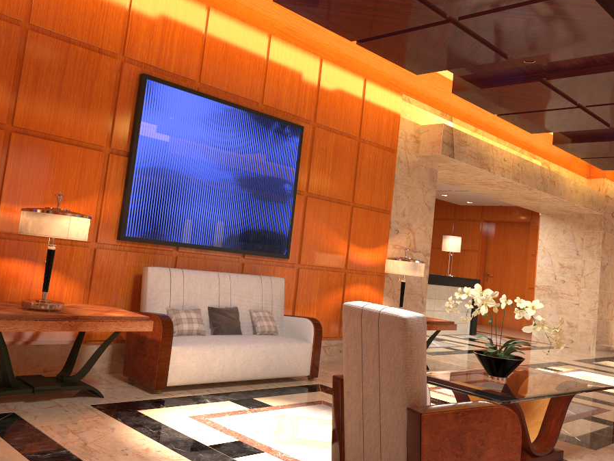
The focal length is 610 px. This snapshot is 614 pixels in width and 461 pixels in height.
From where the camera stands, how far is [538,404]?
432cm

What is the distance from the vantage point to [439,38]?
5.49 meters

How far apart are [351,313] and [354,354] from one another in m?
0.19

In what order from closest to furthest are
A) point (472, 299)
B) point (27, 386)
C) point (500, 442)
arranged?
point (500, 442) < point (27, 386) < point (472, 299)

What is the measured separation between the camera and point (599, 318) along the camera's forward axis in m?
12.4

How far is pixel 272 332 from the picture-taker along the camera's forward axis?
577cm

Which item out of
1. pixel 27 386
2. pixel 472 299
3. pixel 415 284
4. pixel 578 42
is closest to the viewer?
pixel 27 386

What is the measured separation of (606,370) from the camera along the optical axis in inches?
369

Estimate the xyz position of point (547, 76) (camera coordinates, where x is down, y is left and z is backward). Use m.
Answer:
(-1.61, -2.52, -6.32)

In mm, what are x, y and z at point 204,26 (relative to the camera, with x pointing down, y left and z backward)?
(-1947, 976, -5674)

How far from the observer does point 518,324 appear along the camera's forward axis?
49.9ft

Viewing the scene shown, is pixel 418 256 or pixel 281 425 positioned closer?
pixel 281 425

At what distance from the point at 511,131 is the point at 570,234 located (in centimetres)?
380

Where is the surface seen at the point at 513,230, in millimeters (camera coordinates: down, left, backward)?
(2, -5241, -15531)

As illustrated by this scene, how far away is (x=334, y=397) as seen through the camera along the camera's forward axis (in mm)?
3131

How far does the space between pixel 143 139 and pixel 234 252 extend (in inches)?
56.8

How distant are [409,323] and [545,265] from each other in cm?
1157

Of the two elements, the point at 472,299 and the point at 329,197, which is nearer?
the point at 329,197

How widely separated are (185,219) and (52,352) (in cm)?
157

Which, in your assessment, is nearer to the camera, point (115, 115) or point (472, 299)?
point (115, 115)

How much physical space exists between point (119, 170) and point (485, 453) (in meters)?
3.70

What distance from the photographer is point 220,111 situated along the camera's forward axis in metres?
5.77

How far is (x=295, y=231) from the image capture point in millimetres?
6636
